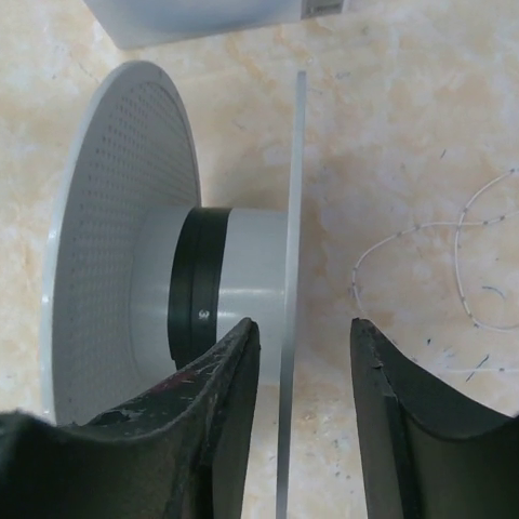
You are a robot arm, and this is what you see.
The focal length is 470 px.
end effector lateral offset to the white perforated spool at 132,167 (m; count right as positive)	-0.066
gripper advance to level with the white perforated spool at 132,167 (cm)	5.9
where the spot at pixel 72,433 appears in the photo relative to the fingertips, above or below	below
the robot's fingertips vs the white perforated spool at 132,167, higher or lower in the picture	lower
